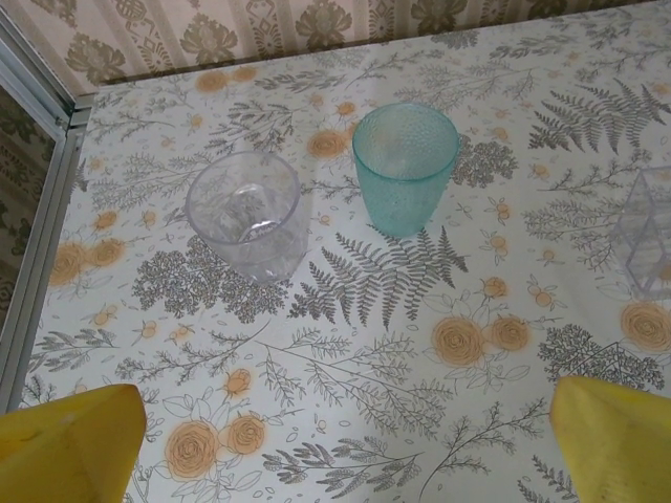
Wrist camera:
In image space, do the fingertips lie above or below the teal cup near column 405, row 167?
Below
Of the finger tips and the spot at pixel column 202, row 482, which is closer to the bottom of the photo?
The spot at pixel column 202, row 482
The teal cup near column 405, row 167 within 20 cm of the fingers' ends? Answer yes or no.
No
